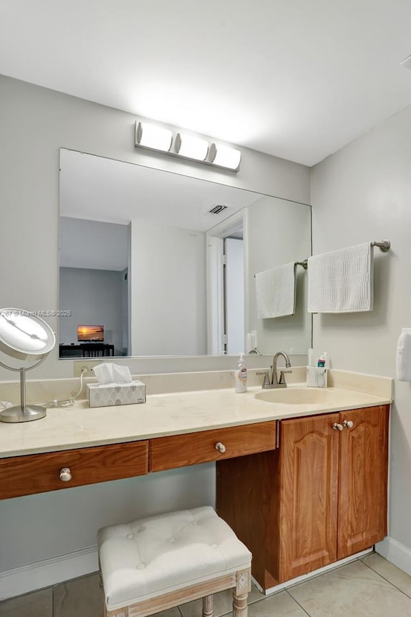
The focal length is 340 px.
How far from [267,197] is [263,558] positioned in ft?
6.18

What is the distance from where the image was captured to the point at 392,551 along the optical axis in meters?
1.64

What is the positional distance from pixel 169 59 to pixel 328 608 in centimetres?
233

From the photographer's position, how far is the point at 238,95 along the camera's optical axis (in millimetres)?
1602

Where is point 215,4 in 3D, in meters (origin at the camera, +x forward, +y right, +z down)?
(1.16, 0.03, -1.02)

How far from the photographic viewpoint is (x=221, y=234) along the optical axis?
200 cm

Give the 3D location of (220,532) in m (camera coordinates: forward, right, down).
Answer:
(1.15, 0.05, 0.76)

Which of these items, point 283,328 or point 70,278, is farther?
point 283,328

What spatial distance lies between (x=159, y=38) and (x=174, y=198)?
2.30 ft

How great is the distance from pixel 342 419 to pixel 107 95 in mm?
1821

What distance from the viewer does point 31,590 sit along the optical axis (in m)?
1.44

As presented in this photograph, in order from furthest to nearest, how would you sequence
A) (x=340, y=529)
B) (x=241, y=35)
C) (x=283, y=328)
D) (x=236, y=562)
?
(x=283, y=328), (x=340, y=529), (x=241, y=35), (x=236, y=562)

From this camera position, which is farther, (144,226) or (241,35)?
(144,226)

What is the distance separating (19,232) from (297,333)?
5.39ft

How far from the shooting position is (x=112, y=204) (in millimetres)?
1710

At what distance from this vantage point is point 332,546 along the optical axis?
4.90ft

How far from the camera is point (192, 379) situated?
181cm

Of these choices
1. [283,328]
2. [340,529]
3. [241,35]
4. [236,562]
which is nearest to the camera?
[236,562]

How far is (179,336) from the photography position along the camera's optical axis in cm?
183

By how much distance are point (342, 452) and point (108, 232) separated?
4.94 ft

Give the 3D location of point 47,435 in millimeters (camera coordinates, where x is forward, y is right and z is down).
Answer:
(1065, -497, 400)

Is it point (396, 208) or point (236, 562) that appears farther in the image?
point (396, 208)

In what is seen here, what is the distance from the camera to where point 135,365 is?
1.71 m
